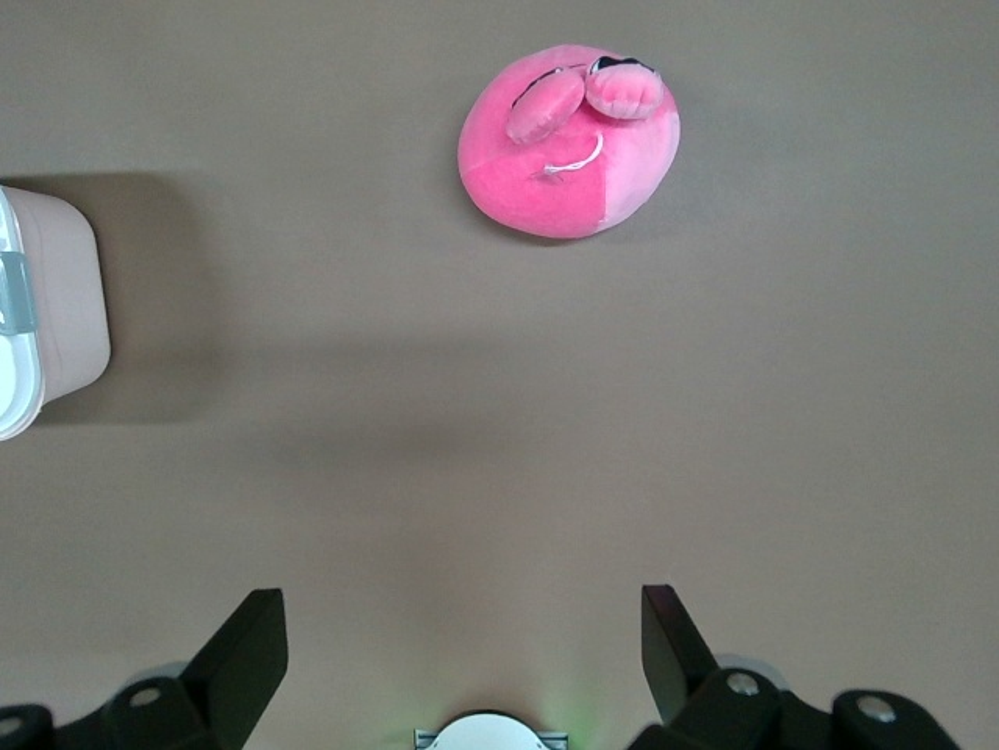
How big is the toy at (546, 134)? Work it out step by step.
Real size ≈ 16.8 cm
Opposite edges: (471, 111), (665, 171)
Apparent size = √((665 − 471)² + (171 − 111)²) = 203 px
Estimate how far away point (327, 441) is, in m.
0.657
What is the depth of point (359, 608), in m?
0.699
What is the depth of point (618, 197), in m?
0.487
